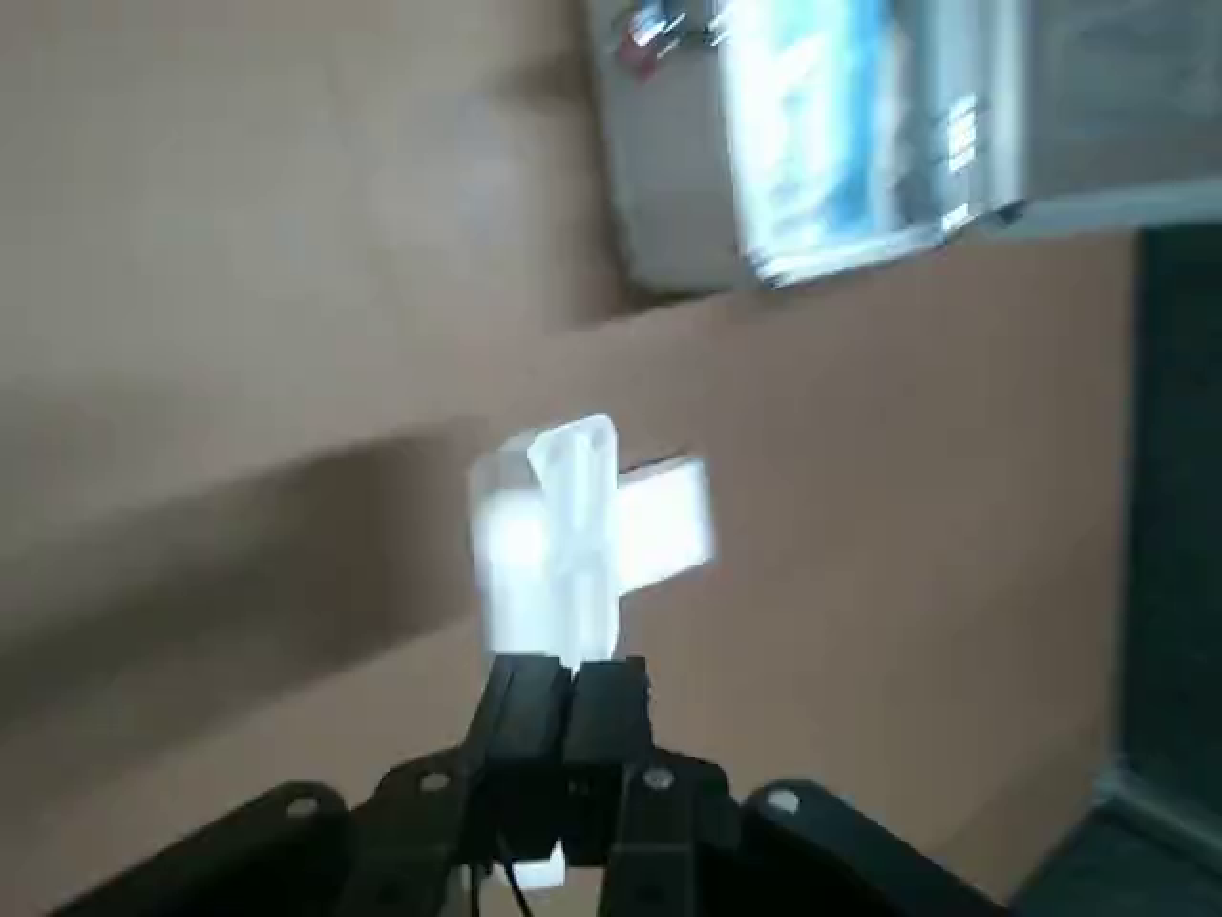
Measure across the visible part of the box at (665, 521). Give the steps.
Actual size ≈ 7.5 cm
Endpoints: (665, 461), (665, 579)
Size in the image = 579 - 461 = 118 px
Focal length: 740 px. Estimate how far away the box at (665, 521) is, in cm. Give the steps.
Depth = focal length · actual size / size in the image = 740 · 7.5 / 118 = 47.0 cm
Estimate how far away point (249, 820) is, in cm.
9.1
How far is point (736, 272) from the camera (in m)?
0.364
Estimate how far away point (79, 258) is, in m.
0.305
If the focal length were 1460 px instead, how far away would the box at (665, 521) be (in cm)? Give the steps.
Depth = focal length · actual size / size in the image = 1460 · 7.5 / 118 = 92.8 cm
